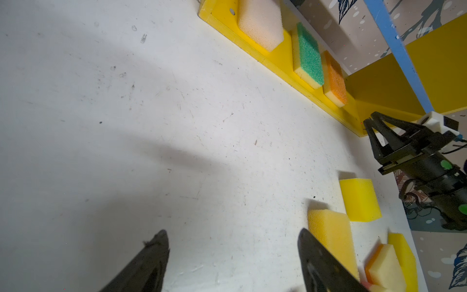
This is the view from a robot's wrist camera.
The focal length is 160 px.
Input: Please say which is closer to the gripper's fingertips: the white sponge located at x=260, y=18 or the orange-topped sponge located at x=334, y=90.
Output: white sponge
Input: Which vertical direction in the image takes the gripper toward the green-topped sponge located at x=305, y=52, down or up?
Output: up
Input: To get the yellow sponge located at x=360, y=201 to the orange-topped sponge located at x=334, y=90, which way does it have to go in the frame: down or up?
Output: up
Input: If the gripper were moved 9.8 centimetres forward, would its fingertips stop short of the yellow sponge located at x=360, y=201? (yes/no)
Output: Yes
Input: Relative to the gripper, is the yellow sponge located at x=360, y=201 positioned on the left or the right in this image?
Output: right
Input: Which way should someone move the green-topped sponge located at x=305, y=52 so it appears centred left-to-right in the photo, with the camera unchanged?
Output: left
